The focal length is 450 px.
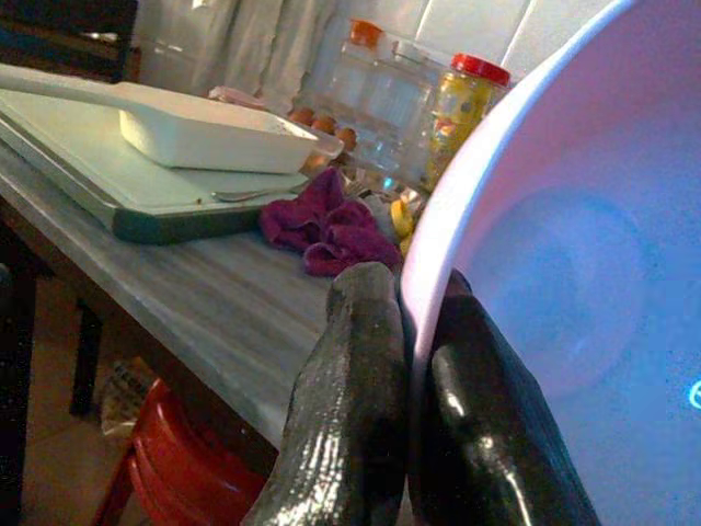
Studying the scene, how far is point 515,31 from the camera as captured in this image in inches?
30.30

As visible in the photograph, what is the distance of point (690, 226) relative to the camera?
13.2 centimetres

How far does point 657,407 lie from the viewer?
5.54 inches

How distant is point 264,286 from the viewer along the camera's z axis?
1.042ft

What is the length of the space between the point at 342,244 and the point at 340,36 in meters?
0.709

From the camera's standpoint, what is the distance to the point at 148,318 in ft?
0.814

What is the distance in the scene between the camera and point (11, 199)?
310 mm

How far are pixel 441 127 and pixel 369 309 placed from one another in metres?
0.739

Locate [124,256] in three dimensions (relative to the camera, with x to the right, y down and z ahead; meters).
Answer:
(-0.149, 0.001, 0.289)

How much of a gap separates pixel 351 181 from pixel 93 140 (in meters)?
0.299

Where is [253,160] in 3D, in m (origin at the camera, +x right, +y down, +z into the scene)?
(-0.101, -0.099, 0.462)

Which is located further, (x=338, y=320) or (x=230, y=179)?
(x=230, y=179)

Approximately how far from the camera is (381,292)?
0.073 m

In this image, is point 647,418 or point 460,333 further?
point 647,418

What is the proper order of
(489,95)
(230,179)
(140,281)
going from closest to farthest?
1. (140,281)
2. (230,179)
3. (489,95)

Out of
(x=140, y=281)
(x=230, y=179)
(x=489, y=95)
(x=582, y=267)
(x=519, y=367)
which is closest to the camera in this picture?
(x=519, y=367)

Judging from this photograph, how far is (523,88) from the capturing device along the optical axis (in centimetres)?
6.8

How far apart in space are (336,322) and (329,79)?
939 mm

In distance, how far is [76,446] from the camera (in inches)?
36.50

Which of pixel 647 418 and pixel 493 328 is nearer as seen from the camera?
pixel 493 328

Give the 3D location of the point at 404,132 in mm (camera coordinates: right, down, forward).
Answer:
(98, -224, 802)

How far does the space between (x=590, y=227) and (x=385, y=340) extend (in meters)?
0.096

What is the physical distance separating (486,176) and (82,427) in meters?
1.160
